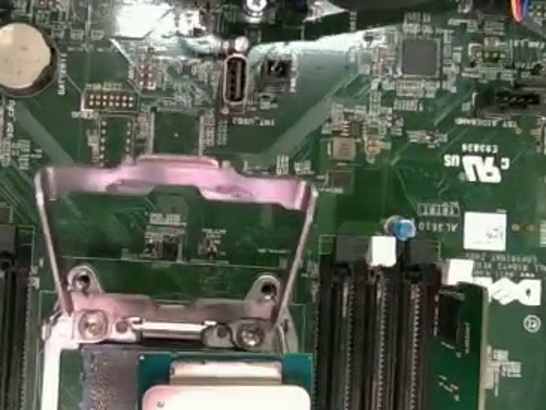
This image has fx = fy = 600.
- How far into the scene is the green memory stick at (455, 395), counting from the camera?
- 16.8 cm or so.
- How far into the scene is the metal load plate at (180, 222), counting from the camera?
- 17.9 cm or so.
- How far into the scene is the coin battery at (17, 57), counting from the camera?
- 16.6 cm or so.
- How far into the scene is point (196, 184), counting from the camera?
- 17.9 cm or so.
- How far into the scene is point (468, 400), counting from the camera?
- 16.2 cm or so.
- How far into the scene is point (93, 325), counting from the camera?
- 16.9 cm or so.
